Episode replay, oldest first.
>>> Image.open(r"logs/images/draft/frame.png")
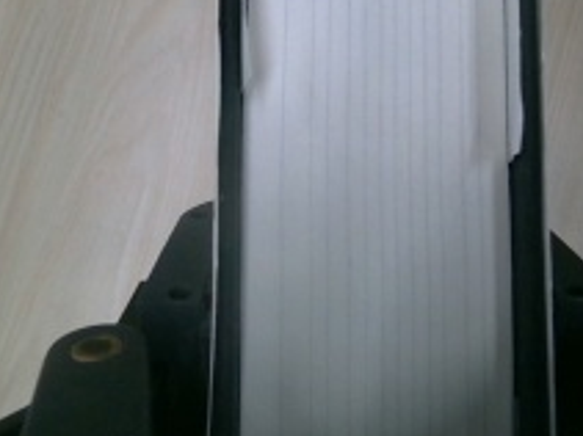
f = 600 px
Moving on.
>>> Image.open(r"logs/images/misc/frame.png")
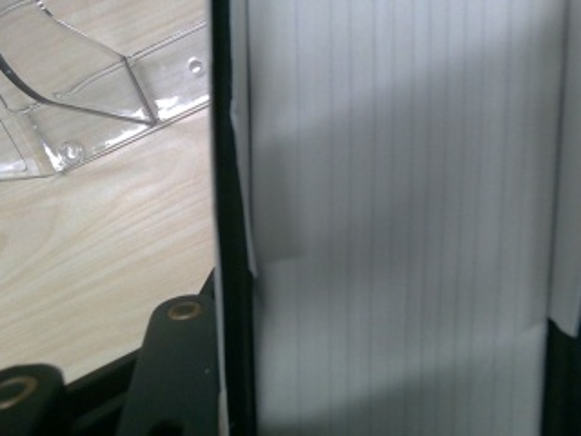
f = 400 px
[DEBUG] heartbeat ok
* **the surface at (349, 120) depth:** 55 mm
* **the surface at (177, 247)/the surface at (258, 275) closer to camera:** The surface at (258, 275)
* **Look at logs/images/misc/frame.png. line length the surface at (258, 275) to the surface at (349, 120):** 26 mm
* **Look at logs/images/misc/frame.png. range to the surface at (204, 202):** 274 mm
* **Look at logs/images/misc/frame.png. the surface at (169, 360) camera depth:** 64 mm
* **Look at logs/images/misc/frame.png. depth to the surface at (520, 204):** 55 mm
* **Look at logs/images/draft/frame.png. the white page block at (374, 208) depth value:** 75 mm
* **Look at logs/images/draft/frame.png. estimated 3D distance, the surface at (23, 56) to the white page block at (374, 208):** 271 mm
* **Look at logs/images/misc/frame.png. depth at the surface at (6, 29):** 253 mm
